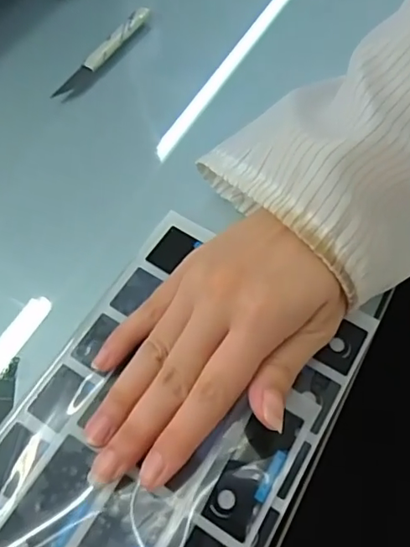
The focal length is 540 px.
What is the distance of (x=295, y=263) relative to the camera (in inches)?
9.85

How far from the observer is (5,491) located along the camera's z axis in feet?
0.832

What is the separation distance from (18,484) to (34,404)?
3.6 centimetres

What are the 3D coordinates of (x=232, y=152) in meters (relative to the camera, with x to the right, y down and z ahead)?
(0.016, -0.070, 0.306)

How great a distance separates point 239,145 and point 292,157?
0.048m

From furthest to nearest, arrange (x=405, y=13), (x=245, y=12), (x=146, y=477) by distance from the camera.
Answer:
(x=245, y=12) > (x=405, y=13) > (x=146, y=477)

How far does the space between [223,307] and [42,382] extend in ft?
0.340

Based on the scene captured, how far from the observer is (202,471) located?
256 millimetres

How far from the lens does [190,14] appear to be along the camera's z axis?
103.6 cm

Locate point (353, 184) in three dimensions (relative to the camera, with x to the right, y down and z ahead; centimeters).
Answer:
(7.0, -4.2, 25.3)

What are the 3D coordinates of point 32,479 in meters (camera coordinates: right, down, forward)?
(-0.079, 0.093, 0.255)

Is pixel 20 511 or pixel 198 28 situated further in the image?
pixel 198 28

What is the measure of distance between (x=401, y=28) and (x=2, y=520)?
13.18 inches

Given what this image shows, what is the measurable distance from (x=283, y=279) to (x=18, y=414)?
14.5 centimetres

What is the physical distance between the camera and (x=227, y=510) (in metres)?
0.248

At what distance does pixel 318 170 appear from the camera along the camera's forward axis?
0.831ft

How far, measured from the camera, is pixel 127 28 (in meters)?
0.399

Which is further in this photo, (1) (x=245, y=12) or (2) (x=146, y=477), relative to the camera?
(1) (x=245, y=12)

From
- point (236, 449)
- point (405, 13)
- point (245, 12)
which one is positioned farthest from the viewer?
point (245, 12)

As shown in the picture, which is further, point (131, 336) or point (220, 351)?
point (131, 336)

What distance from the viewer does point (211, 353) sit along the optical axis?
244 millimetres

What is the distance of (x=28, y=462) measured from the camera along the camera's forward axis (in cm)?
25.9
